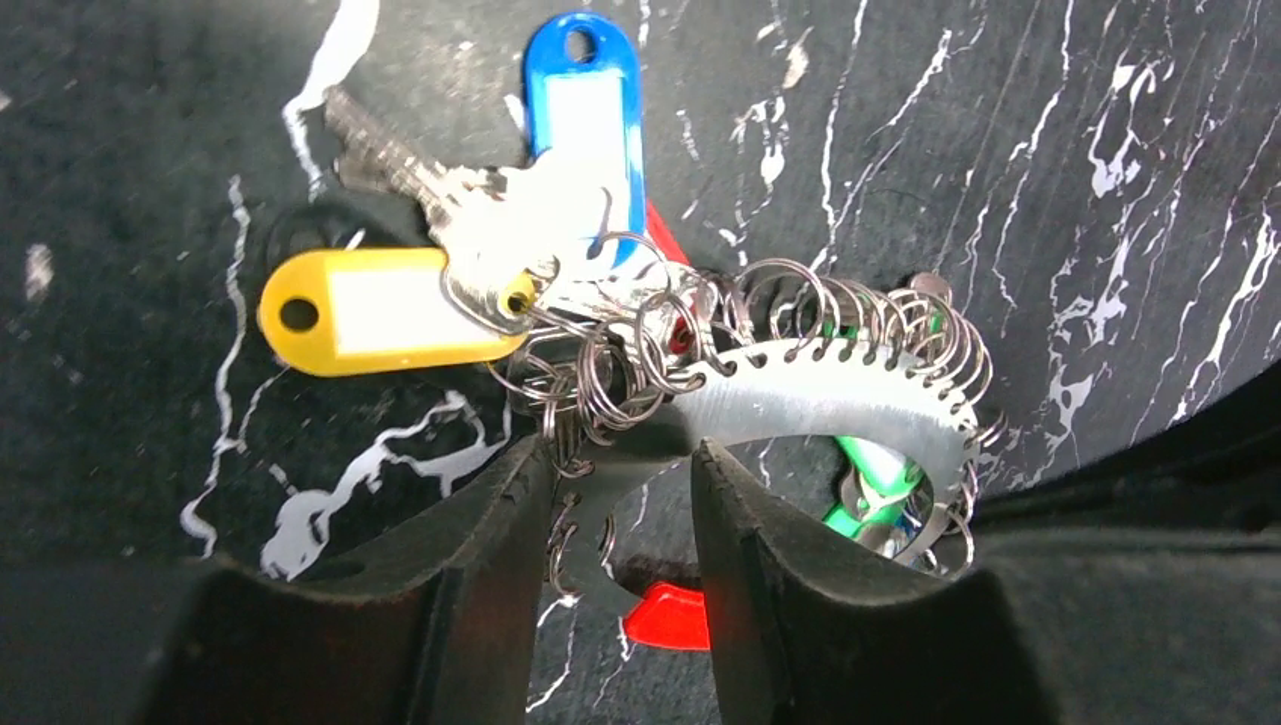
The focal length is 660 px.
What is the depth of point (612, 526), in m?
0.165
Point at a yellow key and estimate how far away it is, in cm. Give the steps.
Pixel: (358, 313)
Edges: (383, 249), (395, 368)
Apparent size = sqrt((395 - 383)**2 + (368 - 249)**2) = 120 px
True size ~ 2.1 cm
Distance = focal length * true size / apparent size = 660 * 2.1 / 120 = 11.6 cm
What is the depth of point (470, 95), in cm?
11.9
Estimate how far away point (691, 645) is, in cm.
18.5
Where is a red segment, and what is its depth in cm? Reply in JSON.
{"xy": [665, 623], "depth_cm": 17.7}
